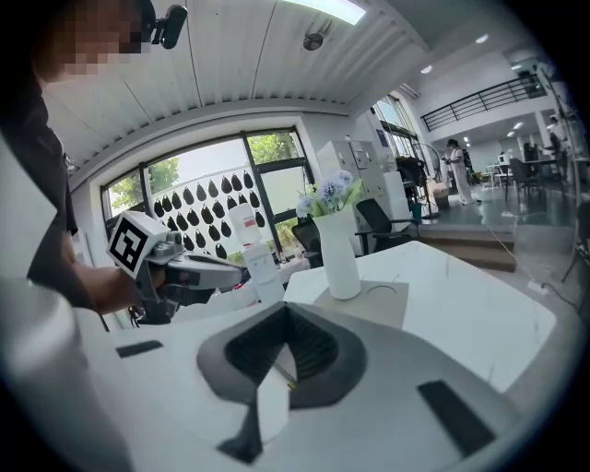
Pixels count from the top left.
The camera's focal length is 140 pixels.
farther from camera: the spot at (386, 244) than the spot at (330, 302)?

Yep.

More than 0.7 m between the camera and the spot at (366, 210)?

Yep.

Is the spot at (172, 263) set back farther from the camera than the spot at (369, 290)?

Nope.

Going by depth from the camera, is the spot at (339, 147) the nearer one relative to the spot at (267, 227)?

Yep.

